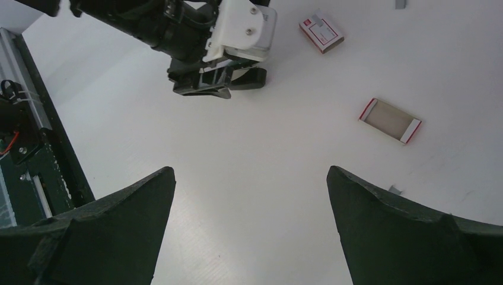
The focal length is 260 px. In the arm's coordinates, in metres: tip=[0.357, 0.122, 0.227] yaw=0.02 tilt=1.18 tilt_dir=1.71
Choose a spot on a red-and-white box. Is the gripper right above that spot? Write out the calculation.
Red-and-white box: pixel (317, 26)
Where the gripper would land: (298, 196)
Gap right in the image ≈ 0.045 m
Gap up in the image ≈ 0.260 m
Image right, in the arm's axes = (cos(yaw), sin(yaw)) = (cos(0.02), sin(0.02)) = (1.000, 0.020)
Image up, in the arm's axes = (-sin(yaw), cos(yaw)) = (-0.020, 1.000)
Move = gap right × image right + gap up × image up = 0.045 × (1.000, 0.020) + 0.260 × (-0.020, 1.000) = (0.040, 0.261) m
Target = tip + move = (0.357, 0.122) + (0.040, 0.261) = (0.397, 0.383) m
Distance to move = √(0.040² + 0.261²) = 0.264 m
Lined up (within 0.02 m)? 0.264 ≥ 0.02, so no
